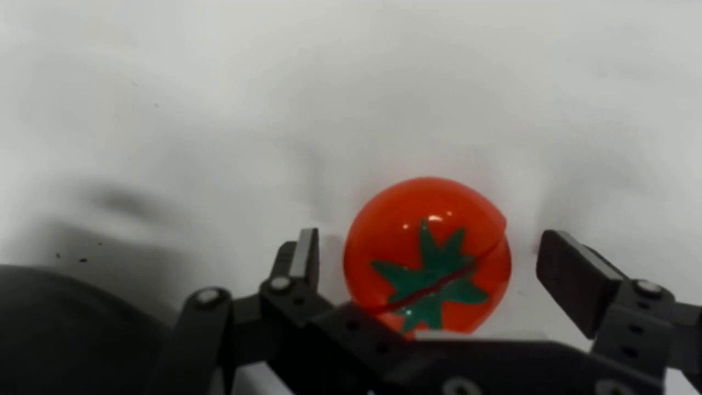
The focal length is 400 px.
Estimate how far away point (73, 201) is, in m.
0.186
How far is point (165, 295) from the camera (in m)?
0.190
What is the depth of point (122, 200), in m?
0.183
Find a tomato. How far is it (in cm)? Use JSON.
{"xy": [428, 262], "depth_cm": 14.0}
